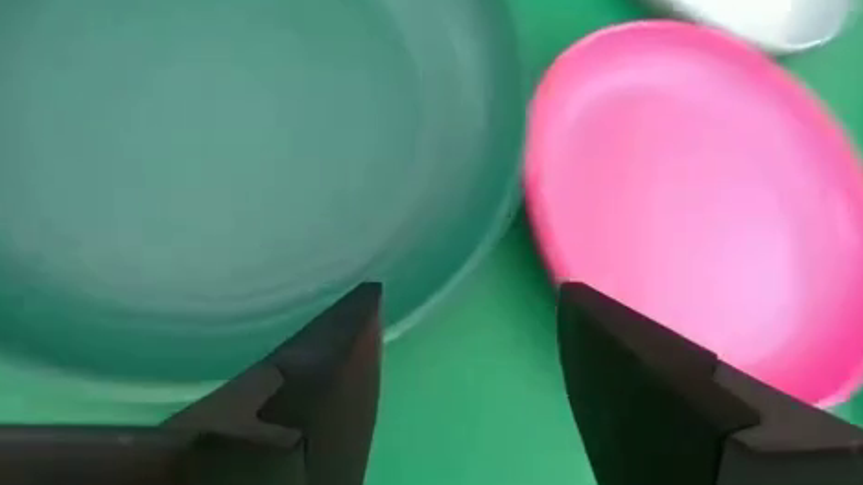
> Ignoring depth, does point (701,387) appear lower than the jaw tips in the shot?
yes
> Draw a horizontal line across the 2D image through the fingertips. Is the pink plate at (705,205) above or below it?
above
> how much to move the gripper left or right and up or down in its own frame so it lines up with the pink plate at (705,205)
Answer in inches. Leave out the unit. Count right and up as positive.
(5.5, -2.0)
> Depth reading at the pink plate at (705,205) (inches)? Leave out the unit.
12.1
